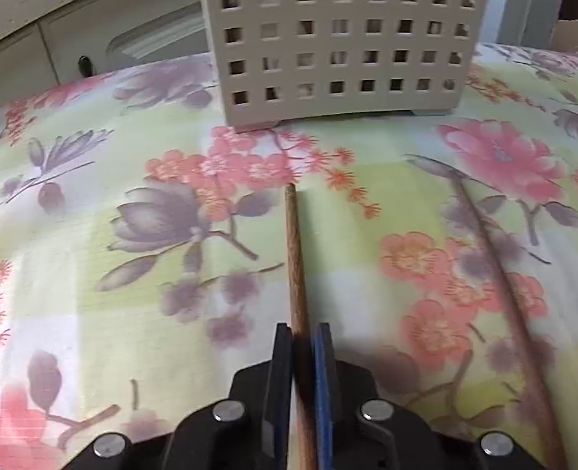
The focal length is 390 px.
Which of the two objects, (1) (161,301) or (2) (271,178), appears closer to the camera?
(1) (161,301)

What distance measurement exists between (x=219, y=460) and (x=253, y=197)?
0.127m

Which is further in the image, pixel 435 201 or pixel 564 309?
pixel 435 201

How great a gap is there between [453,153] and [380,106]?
0.049 metres

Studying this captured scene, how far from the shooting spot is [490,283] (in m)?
0.144

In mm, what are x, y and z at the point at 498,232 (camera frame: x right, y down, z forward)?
(97, -2, 161)

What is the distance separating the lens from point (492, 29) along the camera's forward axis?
0.430 m

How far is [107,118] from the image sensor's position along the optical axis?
22.8 cm

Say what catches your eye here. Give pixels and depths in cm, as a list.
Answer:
- beige perforated utensil basket [337, 11]: 15.9 cm

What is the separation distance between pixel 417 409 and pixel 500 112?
0.206m

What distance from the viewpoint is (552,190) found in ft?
0.584

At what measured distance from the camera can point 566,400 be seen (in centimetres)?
10.9

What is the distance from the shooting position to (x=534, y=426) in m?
0.105

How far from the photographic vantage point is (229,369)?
0.418 feet

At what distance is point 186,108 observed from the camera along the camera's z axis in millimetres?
228

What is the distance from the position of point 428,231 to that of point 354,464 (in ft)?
0.384

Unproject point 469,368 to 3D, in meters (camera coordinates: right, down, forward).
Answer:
(0.065, 0.048, 0.123)

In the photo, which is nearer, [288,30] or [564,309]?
[564,309]
